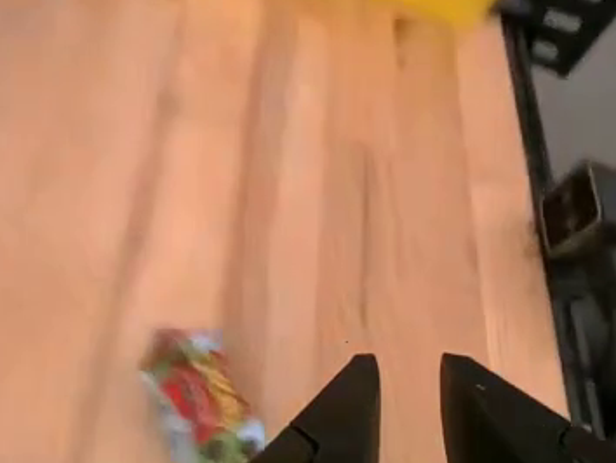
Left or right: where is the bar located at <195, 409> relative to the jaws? left
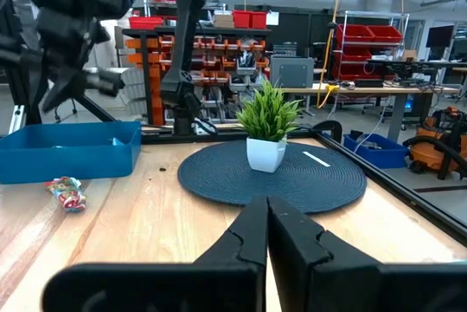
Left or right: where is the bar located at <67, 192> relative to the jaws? left
